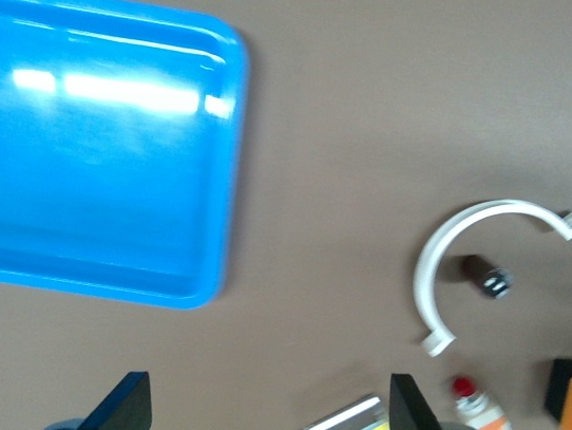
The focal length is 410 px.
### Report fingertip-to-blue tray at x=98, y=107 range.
13.0 inches

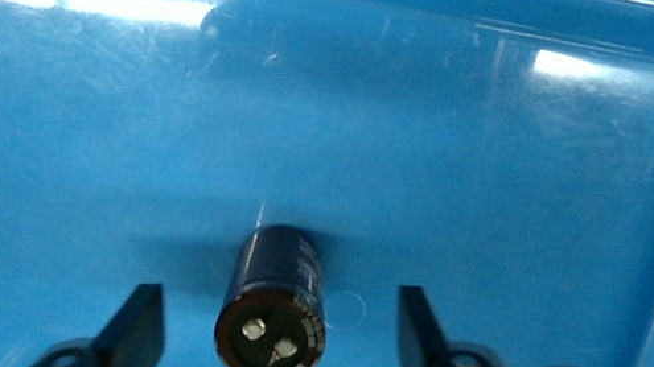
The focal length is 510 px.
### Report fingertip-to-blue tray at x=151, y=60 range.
3.8 inches

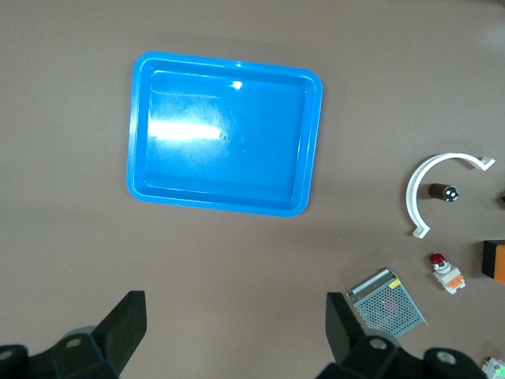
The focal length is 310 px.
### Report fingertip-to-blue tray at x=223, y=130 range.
17.6 inches

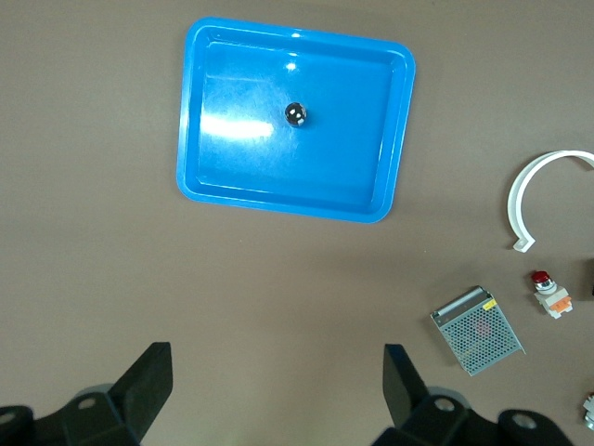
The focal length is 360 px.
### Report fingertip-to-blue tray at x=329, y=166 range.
17.4 inches

